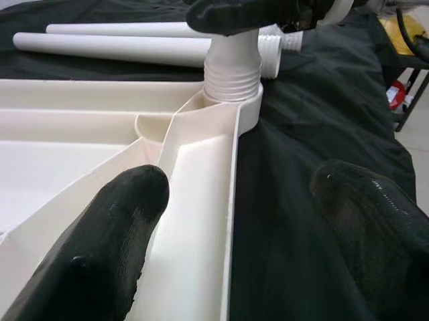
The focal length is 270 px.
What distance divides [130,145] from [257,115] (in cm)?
11.3

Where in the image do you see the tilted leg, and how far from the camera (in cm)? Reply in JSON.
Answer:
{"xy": [230, 70], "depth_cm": 21.3}

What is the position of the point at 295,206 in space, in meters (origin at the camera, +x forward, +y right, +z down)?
(0.186, 0.053, 0.032)

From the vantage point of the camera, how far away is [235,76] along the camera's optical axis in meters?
0.21

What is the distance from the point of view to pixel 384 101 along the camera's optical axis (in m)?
0.29

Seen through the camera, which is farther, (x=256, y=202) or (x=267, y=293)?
(x=256, y=202)

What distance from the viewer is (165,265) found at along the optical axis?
14.0 centimetres

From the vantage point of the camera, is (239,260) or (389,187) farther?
(239,260)

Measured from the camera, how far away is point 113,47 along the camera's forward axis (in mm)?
316

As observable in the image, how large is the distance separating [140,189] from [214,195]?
9.5cm

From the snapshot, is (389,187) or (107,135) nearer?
(389,187)

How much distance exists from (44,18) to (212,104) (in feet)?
1.20

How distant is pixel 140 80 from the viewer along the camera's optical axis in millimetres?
301

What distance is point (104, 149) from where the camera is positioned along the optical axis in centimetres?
22.3

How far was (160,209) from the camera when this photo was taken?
0.09 m

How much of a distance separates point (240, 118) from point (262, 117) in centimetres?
4.1

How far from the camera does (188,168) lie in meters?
0.20

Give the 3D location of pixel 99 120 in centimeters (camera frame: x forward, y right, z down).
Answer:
(22.3, -9.8, -3.2)
